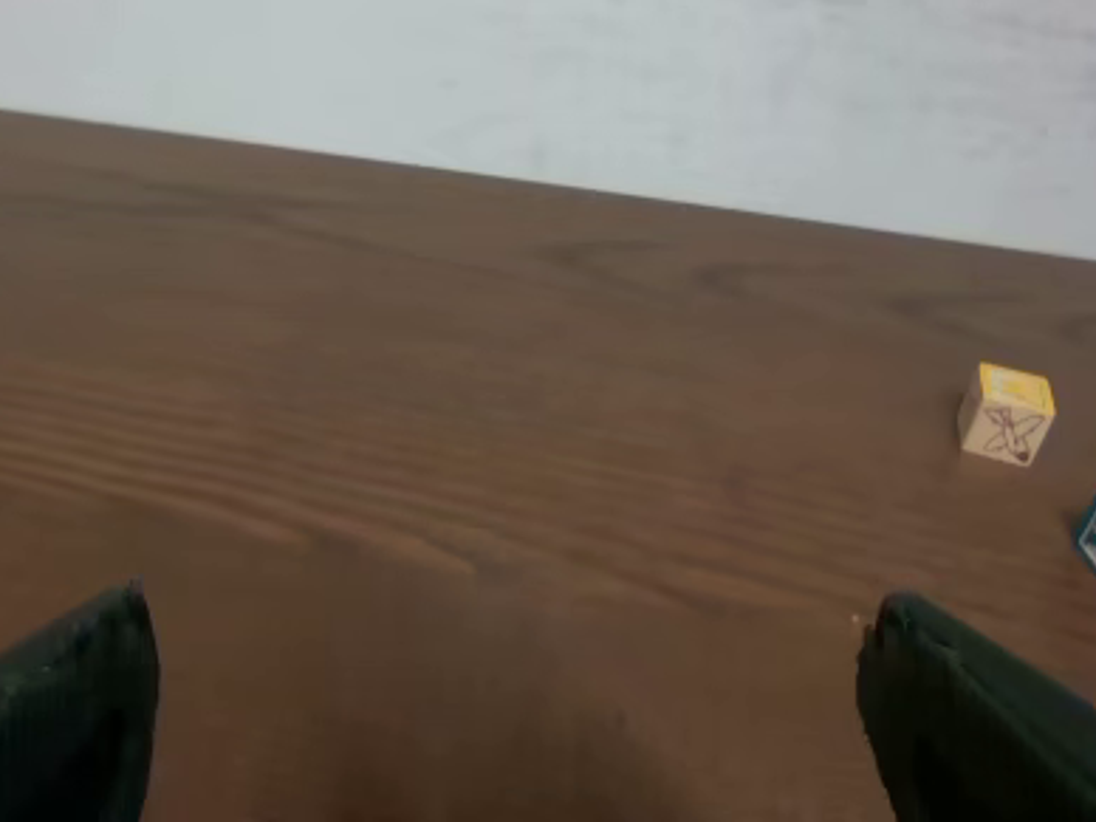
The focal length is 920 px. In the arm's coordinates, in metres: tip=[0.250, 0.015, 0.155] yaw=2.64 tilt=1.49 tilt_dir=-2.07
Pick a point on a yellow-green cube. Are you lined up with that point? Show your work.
Yellow-green cube: pixel (1007, 411)
Spot straight below the gripper: below the picture
Error right in the picture ≈ 0.227 m
Error up in the picture ≈ 0.256 m
Picture right, in the arm's axes = (cos(yaw), sin(yaw)) = (cos(2.64), sin(2.64)) = (-0.877, 0.481)
Picture up, in the arm's axes = (-sin(yaw), cos(yaw)) = (-0.481, -0.877)
Move = error right * picture right + error up * picture up = 0.227 * (-0.877, 0.481) + 0.256 * (-0.481, -0.877) = (-0.322, -0.115) m
New position = tip + move = (0.250, 0.015) + (-0.322, -0.115) = (-0.072, -0.100) m
Distance to move = sqrt((-0.322)^2 + (-0.115)^2) = 0.342 m
Lined up (within 0.02 m)? 0.342 >= 0.02, so no
